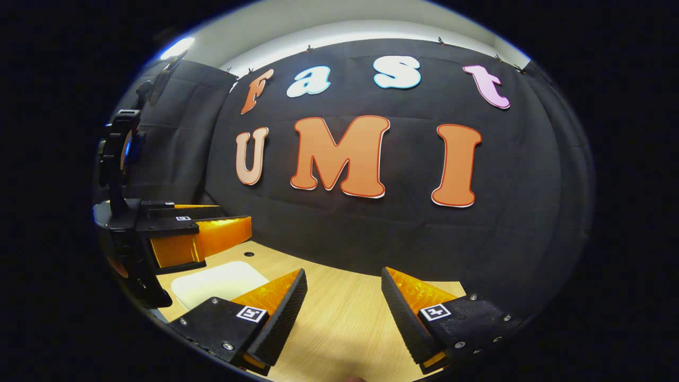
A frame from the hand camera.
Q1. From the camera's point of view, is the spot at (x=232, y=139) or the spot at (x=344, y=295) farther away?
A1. The spot at (x=232, y=139)

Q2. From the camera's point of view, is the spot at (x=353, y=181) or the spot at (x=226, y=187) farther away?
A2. The spot at (x=226, y=187)

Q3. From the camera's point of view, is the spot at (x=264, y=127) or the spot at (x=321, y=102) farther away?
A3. The spot at (x=264, y=127)

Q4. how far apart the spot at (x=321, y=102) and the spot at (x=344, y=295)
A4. Roughly 0.767 metres

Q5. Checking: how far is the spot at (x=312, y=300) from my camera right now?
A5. Roughly 0.475 metres

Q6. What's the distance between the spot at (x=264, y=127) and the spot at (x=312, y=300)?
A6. Roughly 0.787 metres

